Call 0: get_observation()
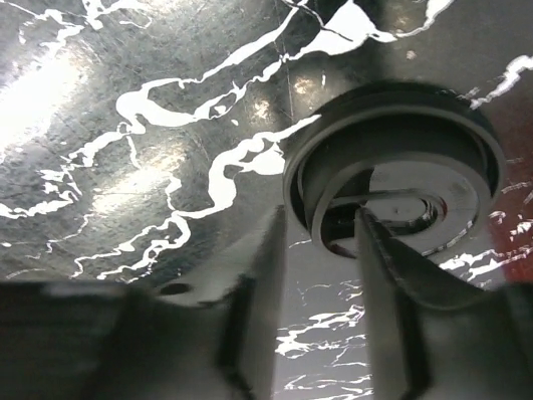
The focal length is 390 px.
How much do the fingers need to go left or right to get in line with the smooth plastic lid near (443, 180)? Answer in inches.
1.7 in to the right.
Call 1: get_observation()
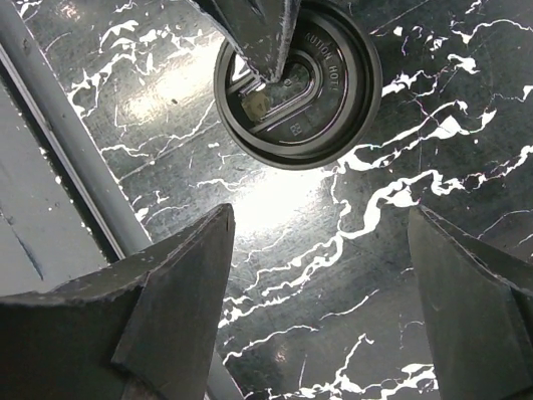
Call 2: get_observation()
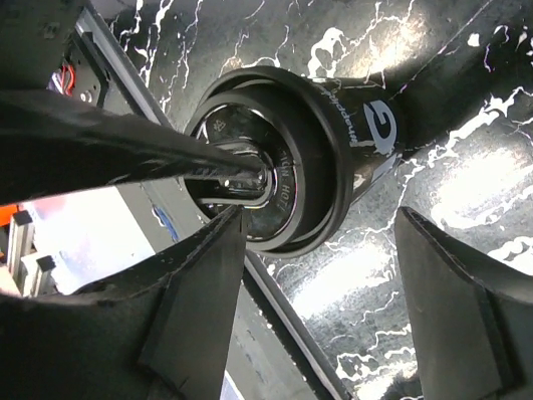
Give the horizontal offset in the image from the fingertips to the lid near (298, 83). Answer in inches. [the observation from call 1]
0.5 in to the left.
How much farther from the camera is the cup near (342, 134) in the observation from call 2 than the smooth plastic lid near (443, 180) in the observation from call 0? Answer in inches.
0.8 in.
